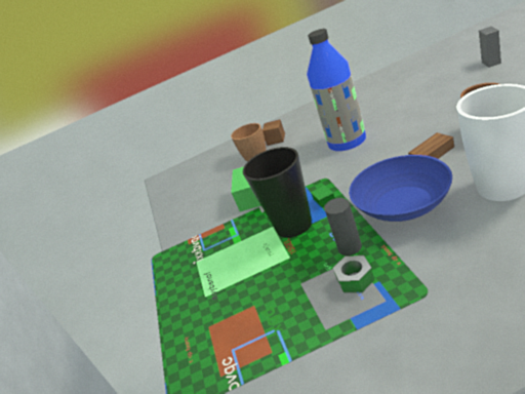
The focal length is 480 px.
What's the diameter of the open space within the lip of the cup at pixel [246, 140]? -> Approx. 0.054 m.
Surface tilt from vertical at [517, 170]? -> Approx. 7 deg.
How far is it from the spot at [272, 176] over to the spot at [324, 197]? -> Approx. 0.124 m.
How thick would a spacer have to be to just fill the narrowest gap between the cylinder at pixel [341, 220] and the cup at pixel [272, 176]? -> Approx. 0.054 m.
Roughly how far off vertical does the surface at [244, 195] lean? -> Approx. 1 deg.
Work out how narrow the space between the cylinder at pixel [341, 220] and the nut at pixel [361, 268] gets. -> Approx. 0.023 m.
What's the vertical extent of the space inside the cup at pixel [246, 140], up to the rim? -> Approx. 0.050 m.
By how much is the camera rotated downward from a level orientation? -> Approx. 31 deg.
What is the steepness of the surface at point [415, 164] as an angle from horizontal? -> Approx. 60 deg.
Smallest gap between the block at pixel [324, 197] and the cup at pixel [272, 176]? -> Approx. 0.020 m.
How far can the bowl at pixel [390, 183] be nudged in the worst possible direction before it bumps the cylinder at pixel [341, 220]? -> Approx. 0.020 m.
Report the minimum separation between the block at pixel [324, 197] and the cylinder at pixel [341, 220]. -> Approx. 0.089 m.
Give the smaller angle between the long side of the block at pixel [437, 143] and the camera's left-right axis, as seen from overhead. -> Approx. 32 deg.
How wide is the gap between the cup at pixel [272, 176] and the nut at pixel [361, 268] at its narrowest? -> Approx. 0.101 m.
